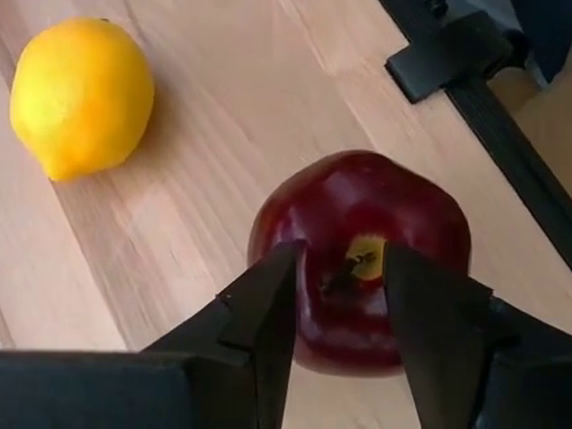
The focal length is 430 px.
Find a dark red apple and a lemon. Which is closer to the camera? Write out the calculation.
Dark red apple: pixel (354, 203), depth ≈ 12.0 cm
Lemon: pixel (80, 104), depth ≈ 16.2 cm
Depths: 12.0 < 16.2
Closer to the camera: dark red apple
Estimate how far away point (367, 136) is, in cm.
20.4
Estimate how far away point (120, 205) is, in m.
0.199
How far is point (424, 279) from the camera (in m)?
0.083
